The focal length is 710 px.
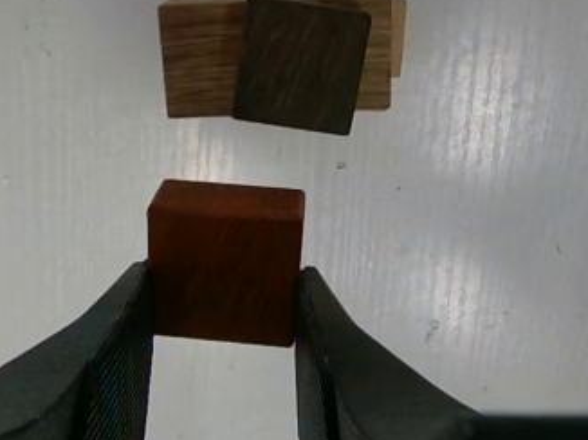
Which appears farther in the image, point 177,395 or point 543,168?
point 177,395

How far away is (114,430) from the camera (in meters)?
0.097

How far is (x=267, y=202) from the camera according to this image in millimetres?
140

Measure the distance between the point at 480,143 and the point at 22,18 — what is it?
0.536 ft

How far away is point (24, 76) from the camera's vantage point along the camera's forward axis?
0.782ft

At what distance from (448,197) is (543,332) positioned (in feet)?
0.229

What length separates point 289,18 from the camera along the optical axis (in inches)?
6.40

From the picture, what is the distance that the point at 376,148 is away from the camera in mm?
251

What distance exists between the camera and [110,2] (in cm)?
23.0

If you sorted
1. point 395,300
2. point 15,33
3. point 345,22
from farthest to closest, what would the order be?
1. point 395,300
2. point 15,33
3. point 345,22

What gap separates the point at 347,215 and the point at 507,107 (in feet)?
0.221

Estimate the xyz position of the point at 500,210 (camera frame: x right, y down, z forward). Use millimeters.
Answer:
(75, -4, 260)

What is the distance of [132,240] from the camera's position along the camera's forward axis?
0.863 feet

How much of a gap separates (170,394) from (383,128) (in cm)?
13.8

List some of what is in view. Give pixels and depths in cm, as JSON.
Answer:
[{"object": "held block", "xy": [226, 262], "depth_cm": 13.9}, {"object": "tower", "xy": [300, 64], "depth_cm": 16.7}]

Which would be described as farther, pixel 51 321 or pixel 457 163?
pixel 51 321

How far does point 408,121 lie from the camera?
0.247 meters

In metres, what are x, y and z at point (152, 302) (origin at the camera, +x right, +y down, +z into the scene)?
(-0.027, 0.016, 0.136)
